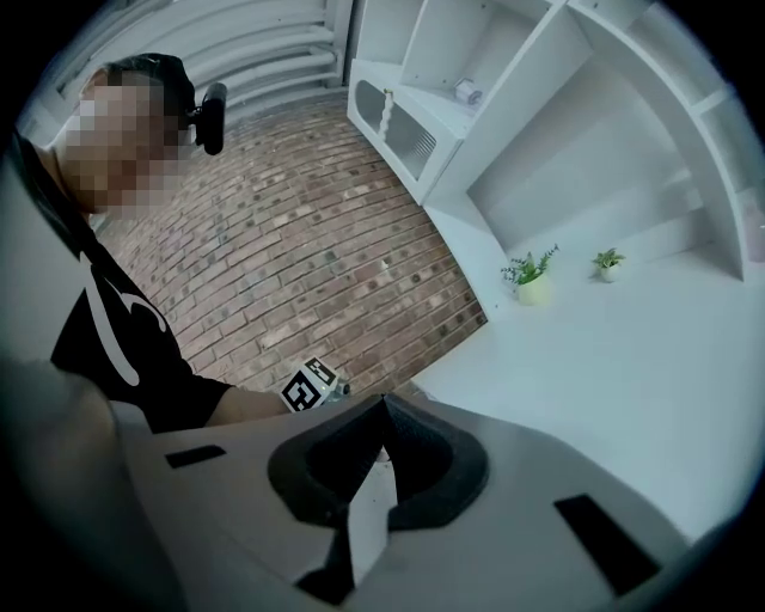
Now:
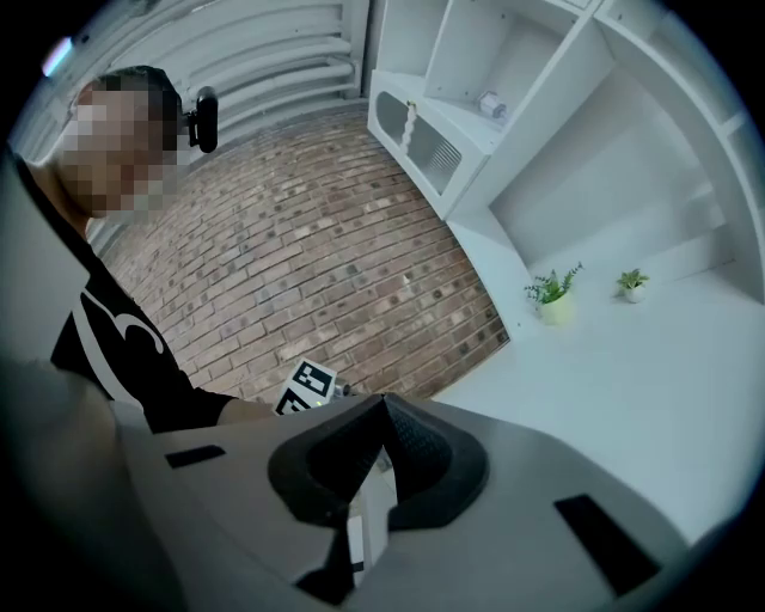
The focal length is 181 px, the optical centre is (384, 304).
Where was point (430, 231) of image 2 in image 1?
[409, 217]
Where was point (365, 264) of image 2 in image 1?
[343, 250]
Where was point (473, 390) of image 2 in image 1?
[453, 370]
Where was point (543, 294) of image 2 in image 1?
[519, 275]
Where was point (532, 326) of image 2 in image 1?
[509, 307]
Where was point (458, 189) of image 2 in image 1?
[433, 174]
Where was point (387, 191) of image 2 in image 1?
[366, 178]
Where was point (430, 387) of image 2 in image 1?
[411, 369]
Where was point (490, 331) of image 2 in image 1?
[469, 314]
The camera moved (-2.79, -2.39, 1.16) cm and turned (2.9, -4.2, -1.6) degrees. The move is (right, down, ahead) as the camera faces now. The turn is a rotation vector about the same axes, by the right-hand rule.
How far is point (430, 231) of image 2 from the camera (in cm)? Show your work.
Same point in image 1: (409, 217)
Lens distortion: small
Without the rotation = (409, 217) rotated by (-2.9, 4.2, 1.6) degrees = (424, 228)
Parallax in x = 424 - 430 = -6 px, too small to triangulate
Depth ~ 74.9 cm
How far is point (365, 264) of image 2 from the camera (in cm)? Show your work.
Same point in image 1: (343, 250)
Lens distortion: small
Without the rotation = (343, 250) rotated by (-2.9, 4.2, 1.6) degrees = (359, 260)
Parallax in x = 359 - 365 = -6 px, too small to triangulate
Depth ~ 67.7 cm
